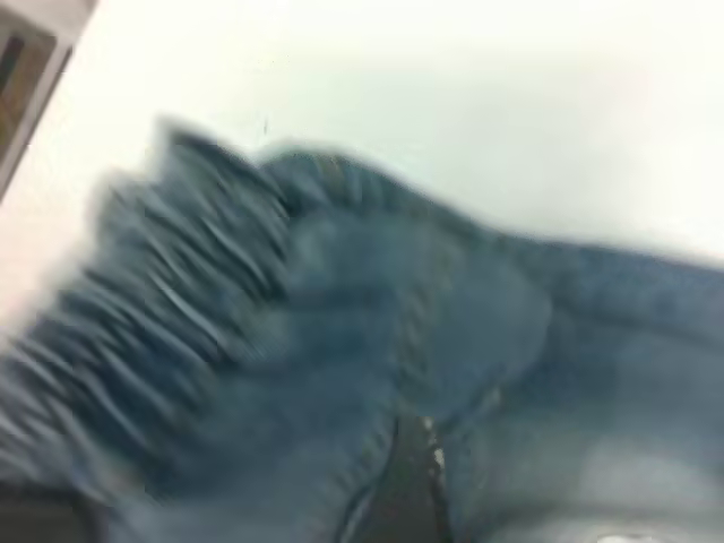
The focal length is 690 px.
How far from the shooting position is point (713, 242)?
1.078 feet

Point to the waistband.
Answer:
[148,328]

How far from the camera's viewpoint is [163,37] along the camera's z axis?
2.154 ft

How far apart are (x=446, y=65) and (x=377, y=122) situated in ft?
0.19

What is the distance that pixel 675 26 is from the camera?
1.208ft

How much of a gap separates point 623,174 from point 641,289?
63mm

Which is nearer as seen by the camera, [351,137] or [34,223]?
[351,137]

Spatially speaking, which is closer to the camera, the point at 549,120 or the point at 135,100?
the point at 549,120

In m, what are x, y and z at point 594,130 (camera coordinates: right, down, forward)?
(0.131, -0.081, 0.380)

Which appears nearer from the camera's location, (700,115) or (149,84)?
(700,115)

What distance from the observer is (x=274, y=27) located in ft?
1.85

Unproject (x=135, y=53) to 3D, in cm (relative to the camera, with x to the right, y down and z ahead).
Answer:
(-21.6, -22.0, 68.0)

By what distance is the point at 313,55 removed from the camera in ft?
1.73

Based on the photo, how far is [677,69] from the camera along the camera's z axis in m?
0.36

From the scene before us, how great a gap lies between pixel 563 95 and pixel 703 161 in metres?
0.09

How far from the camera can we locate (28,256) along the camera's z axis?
71.9cm

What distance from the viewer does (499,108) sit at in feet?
1.38

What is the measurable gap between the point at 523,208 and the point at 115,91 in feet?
1.53
